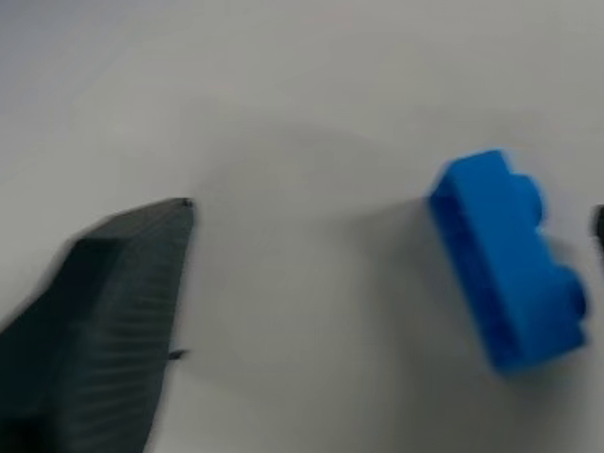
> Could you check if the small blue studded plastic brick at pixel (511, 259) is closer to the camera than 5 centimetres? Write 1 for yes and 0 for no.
0
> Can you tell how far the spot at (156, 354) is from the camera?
roughly 8 centimetres
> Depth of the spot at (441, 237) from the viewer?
roughly 11 centimetres
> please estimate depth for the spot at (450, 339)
roughly 10 centimetres
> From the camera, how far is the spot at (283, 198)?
roughly 11 centimetres
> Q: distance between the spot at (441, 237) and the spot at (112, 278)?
roughly 6 centimetres
